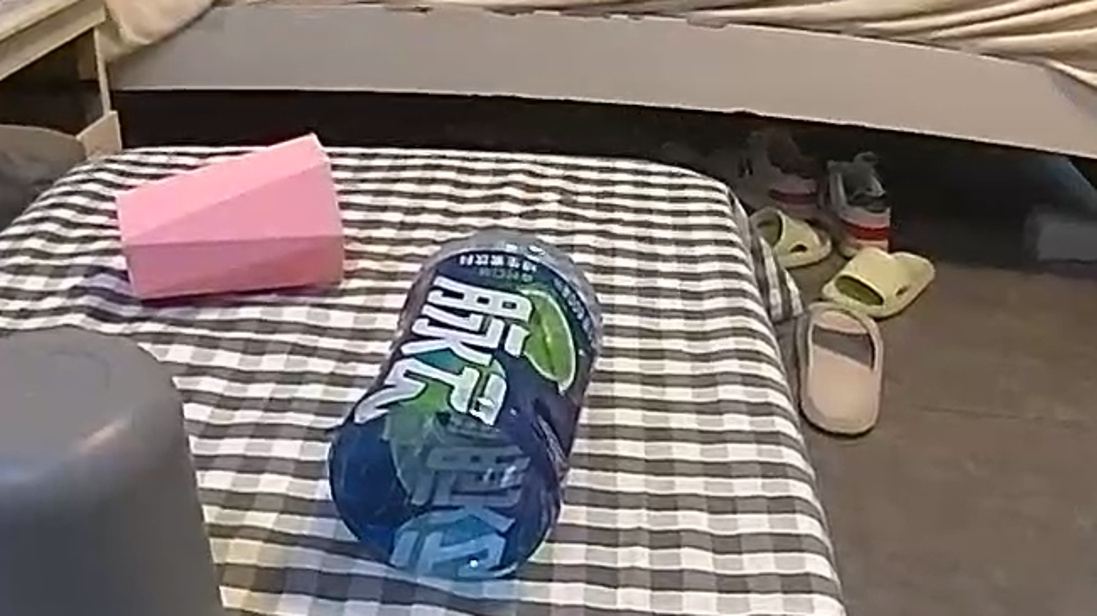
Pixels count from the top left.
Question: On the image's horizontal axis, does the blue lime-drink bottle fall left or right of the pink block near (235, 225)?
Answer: right

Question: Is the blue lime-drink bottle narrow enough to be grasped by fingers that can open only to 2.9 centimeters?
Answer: no

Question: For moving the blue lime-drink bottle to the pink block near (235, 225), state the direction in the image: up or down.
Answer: up

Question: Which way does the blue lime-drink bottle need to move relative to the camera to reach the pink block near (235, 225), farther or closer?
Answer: farther

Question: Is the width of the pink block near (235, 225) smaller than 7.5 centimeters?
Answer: yes

